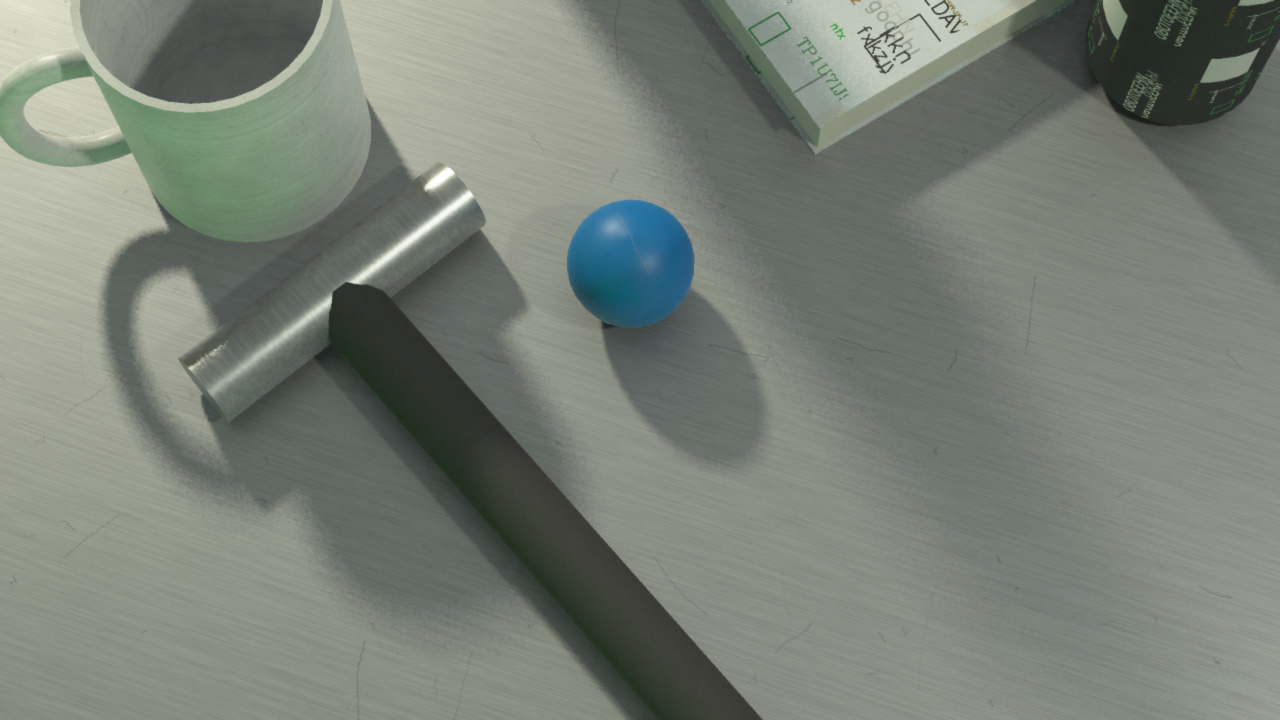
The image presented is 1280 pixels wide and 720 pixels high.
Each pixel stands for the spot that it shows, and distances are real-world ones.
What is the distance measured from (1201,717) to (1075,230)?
172 millimetres

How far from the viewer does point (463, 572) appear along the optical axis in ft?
2.366

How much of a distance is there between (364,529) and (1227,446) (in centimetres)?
28.8

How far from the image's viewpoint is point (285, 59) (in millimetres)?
784

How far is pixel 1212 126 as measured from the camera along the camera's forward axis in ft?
2.550

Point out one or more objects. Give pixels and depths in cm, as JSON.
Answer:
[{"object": "ball", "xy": [630, 263], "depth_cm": 71.5}, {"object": "hammer", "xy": [457, 430], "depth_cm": 71.2}]

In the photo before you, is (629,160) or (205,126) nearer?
(205,126)

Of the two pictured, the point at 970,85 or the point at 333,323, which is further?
the point at 970,85

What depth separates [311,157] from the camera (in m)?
0.726

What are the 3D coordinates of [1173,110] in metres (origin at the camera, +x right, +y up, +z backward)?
(0.184, 0.086, -0.761)

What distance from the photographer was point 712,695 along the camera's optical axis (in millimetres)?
681

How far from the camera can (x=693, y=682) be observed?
26.86 inches

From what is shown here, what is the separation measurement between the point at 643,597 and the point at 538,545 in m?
0.037

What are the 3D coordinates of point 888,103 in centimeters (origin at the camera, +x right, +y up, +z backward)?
(8.8, 9.1, -77.8)

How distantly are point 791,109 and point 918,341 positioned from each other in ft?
0.316

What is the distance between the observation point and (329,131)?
0.724 metres

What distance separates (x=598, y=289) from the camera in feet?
2.362

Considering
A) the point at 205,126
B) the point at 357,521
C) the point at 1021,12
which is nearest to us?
the point at 205,126
